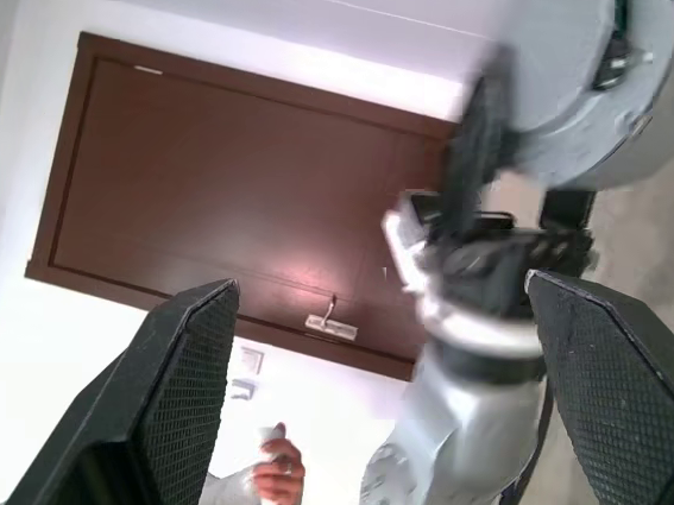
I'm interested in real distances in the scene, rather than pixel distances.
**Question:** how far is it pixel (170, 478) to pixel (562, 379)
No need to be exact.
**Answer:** 3 in.

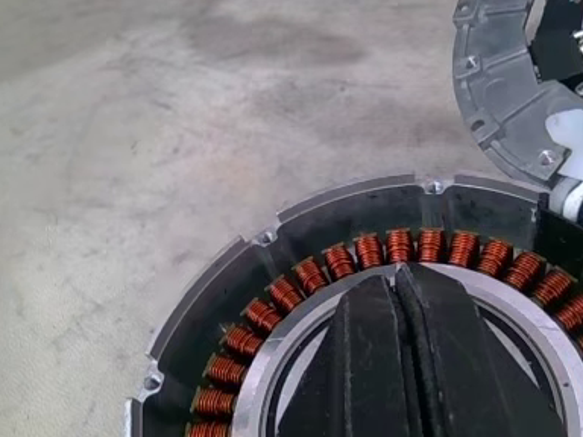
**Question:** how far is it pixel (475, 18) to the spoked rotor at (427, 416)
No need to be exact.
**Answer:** 3 in.

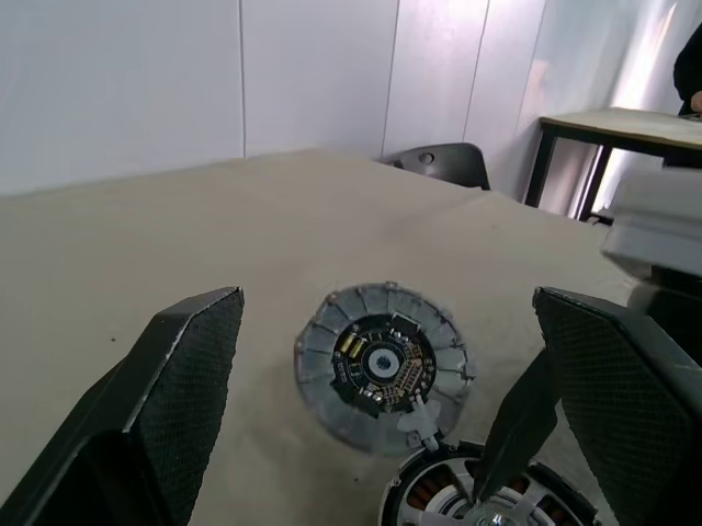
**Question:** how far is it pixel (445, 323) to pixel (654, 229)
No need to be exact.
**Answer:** 3 in.

